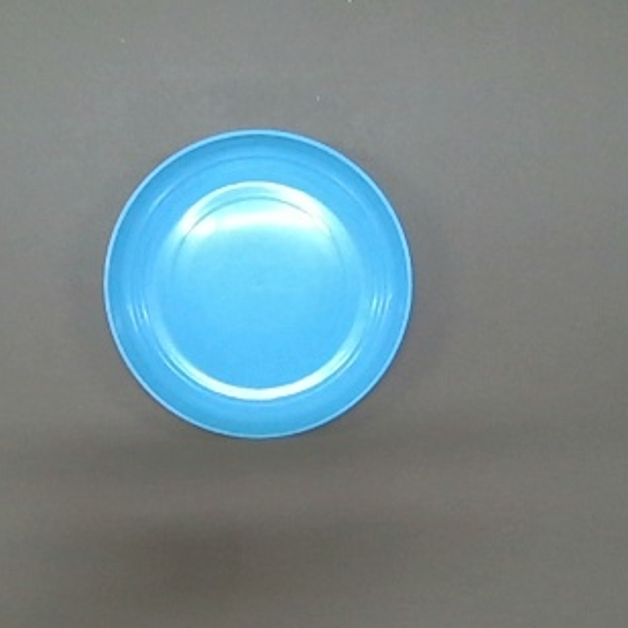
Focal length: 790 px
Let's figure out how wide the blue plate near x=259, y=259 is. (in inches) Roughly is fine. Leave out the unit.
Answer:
8
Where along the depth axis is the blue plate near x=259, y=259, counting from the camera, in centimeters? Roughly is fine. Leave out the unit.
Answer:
52
